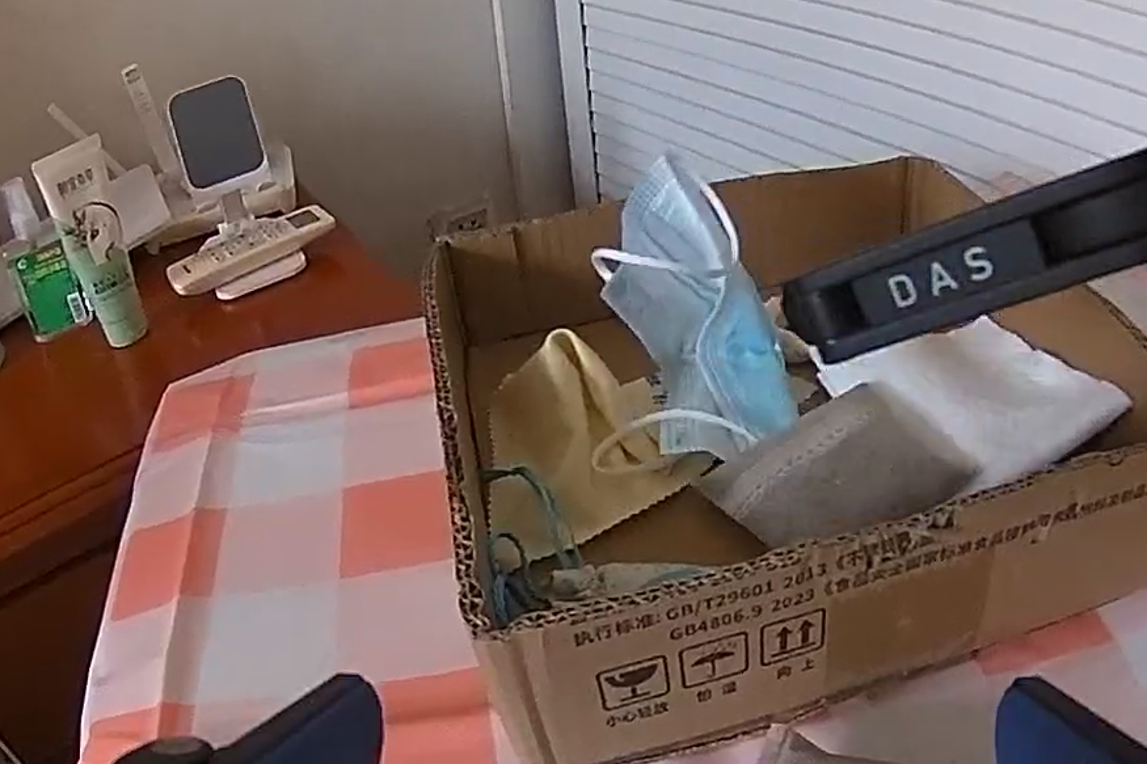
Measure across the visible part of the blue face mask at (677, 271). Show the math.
Actual size ≈ 11.6 cm
Edges: (651, 170), (726, 458)
Size in pixels = √((726 − 651)² + (458 − 170)²) = 298 px
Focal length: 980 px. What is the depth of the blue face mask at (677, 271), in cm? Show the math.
Depth = focal length × actual size / size in pixels = 980 × 11.6 / 298 = 38.1 cm
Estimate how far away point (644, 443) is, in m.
0.384
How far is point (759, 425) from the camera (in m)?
0.387
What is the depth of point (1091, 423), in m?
0.352
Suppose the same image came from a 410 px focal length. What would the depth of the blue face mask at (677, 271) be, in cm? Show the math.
Depth = focal length × actual size / size in pixels = 410 × 11.6 / 298 = 16.0 cm
